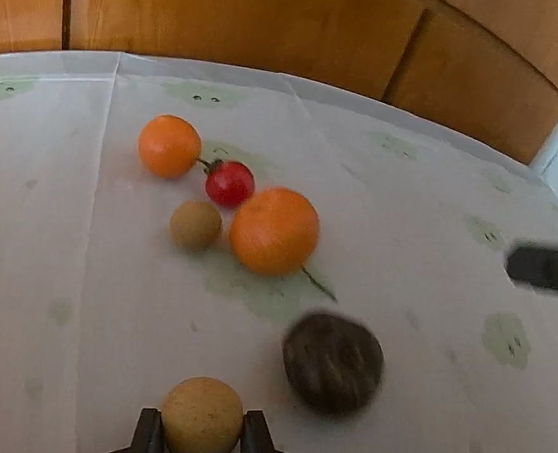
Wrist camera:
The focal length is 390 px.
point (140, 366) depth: 13 cm
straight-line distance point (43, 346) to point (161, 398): 5 cm
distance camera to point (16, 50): 31 cm
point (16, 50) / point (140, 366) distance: 37 cm
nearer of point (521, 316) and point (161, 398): Point (161, 398)
